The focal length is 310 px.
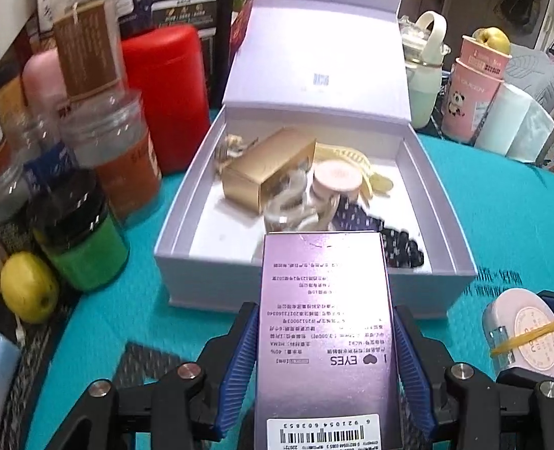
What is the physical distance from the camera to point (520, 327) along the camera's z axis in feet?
0.332

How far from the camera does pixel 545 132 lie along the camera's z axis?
0.332 metres

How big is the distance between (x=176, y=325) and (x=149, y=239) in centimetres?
9.3

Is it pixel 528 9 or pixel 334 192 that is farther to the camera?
pixel 528 9

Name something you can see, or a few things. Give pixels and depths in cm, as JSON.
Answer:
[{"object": "purple carton", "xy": [325, 333], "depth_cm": 10.6}]

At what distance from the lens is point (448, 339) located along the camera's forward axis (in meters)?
0.206

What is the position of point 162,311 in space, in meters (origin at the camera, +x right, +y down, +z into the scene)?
(-0.089, 0.065, 0.221)

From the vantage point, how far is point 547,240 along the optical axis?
282mm

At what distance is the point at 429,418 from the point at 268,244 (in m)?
0.090

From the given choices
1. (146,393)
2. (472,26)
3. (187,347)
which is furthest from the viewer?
(472,26)

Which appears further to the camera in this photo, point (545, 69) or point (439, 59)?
point (545, 69)

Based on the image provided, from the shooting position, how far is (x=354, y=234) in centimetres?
12.8

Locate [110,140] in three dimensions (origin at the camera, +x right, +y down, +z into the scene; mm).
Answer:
(-139, -69, 226)

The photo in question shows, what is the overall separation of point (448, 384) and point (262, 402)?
0.060 metres

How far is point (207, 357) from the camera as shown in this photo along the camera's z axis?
88mm

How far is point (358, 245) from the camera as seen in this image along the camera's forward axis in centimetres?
12.5

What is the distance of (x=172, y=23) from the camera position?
31.8cm

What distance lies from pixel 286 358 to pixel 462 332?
0.608ft
